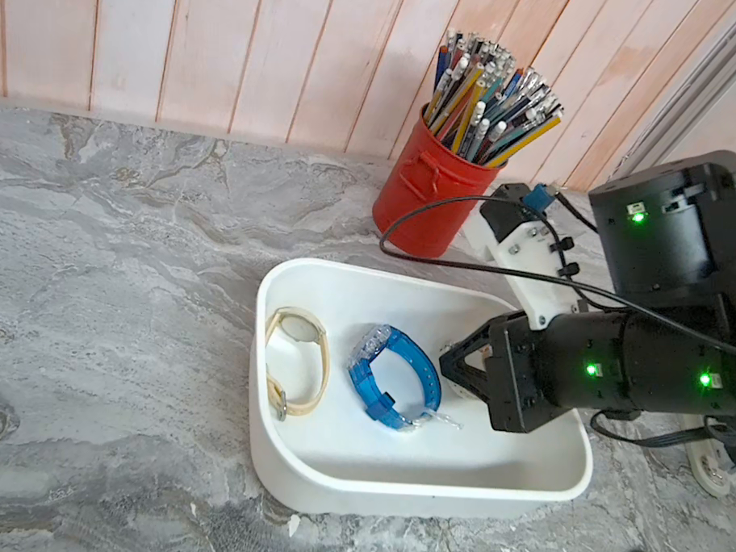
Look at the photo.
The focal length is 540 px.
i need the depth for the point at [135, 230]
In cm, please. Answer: Around 42.8 centimetres
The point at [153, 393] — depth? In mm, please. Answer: Around 350 millimetres
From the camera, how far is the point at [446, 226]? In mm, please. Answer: Around 530 millimetres
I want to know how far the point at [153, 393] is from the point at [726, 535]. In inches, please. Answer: Around 19.3 inches
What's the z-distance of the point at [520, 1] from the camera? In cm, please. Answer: Around 60.8 centimetres
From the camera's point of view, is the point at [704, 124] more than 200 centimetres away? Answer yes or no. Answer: No
